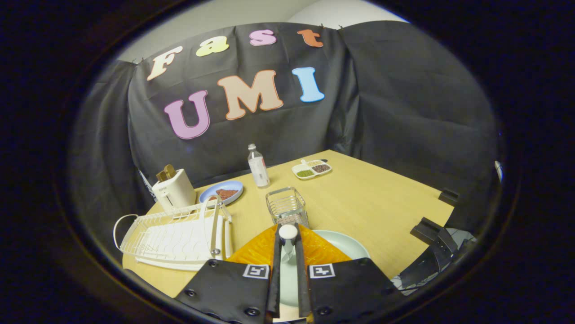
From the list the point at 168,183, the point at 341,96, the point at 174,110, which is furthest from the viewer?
the point at 341,96

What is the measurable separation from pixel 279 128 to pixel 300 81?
1.354 feet

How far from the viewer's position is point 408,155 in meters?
0.76

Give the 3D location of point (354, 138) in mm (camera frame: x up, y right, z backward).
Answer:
(262, 503, -1057)

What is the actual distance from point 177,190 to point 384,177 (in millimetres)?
769

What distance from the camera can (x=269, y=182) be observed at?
1.978 feet

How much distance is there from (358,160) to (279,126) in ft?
1.78

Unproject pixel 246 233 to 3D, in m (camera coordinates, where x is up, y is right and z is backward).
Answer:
(-0.196, -0.115, -0.336)

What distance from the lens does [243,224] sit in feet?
1.24

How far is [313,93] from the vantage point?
877mm

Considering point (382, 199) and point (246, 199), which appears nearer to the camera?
point (382, 199)

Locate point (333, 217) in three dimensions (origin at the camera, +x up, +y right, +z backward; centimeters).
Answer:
(-14.5, 11.2, -34.8)

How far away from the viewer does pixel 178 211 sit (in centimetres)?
38.6

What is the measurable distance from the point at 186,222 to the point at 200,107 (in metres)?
0.74

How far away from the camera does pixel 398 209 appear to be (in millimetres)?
288

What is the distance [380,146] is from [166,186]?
129.9cm

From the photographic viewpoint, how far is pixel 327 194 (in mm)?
466

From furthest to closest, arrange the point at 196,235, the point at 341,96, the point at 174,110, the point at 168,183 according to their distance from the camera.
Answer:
the point at 341,96
the point at 174,110
the point at 168,183
the point at 196,235

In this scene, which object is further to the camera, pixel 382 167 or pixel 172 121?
pixel 382 167

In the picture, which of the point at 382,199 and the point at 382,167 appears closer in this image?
the point at 382,199

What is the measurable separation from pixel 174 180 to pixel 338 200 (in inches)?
22.75

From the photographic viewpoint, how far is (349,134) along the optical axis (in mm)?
1016

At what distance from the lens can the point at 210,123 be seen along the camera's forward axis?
77.3 cm
